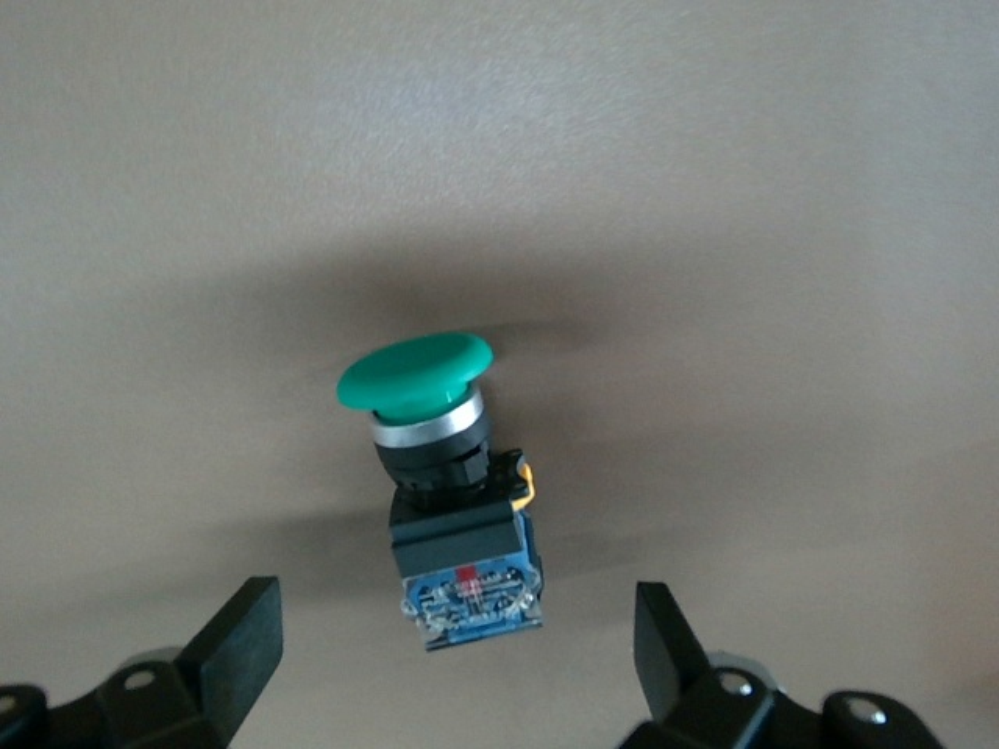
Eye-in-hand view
Prompt: sideways + vertical offset from gripper axis to the button seen at (447, 482)
[1] left 0.003 meters, up 0.035 meters
[2] left 0.003 meters, down 0.035 meters
Response: 1

Prompt: How much distance separates the camera from the button seen at (447, 482)?
[1] 0.057 meters
[2] 0.148 meters
[3] 0.238 meters
[4] 0.092 meters
Response: 2

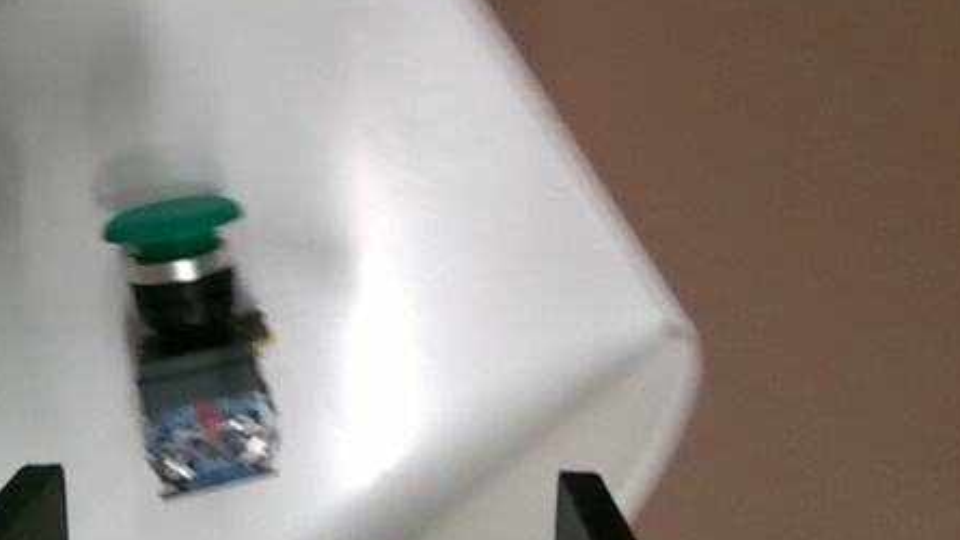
Prompt: sideways + vertical offset from gripper axis to the drawer seen at (585, 251)
[1] right 0.083 meters, up 0.025 meters
[2] left 0.083 meters, up 0.025 meters
[3] left 0.083 meters, down 0.025 meters
[4] right 0.083 meters, down 0.025 meters
Response: 1

Prompt: How much distance separates the camera from the button seen at (190, 338)?
[1] 0.533 meters
[2] 0.244 meters
Response: 2

